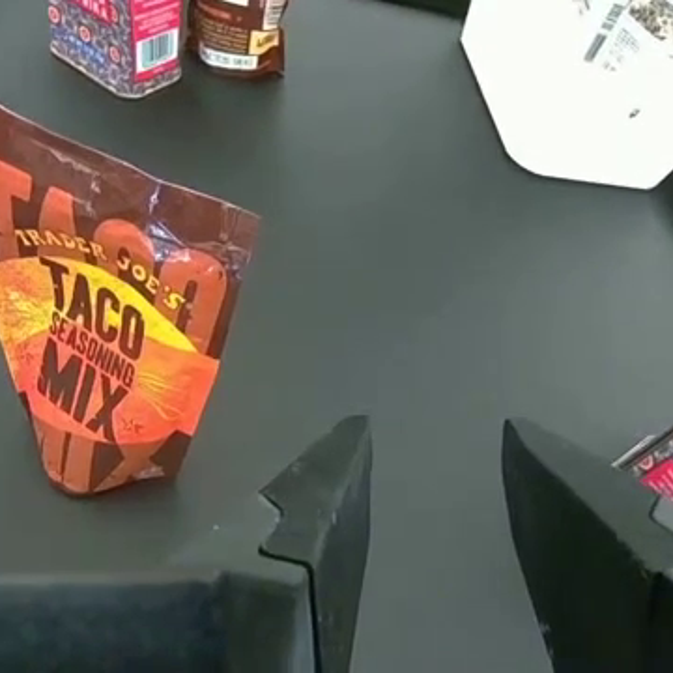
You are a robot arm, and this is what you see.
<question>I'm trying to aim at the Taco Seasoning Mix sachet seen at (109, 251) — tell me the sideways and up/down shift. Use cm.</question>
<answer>left by 7.9, up by 2.3</answer>
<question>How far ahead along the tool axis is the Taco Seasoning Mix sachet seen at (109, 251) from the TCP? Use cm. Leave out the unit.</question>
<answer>5.4</answer>
